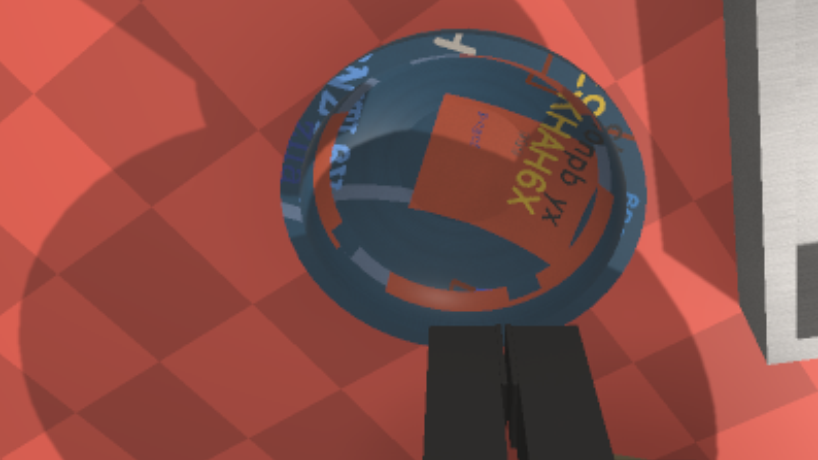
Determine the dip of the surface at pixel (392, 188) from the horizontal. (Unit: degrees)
24

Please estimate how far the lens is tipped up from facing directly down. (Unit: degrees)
33

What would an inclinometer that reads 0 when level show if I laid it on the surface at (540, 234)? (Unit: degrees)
31

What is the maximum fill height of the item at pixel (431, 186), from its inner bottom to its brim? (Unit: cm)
2

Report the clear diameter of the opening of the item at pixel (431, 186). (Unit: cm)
8

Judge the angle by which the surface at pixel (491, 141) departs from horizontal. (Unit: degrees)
0

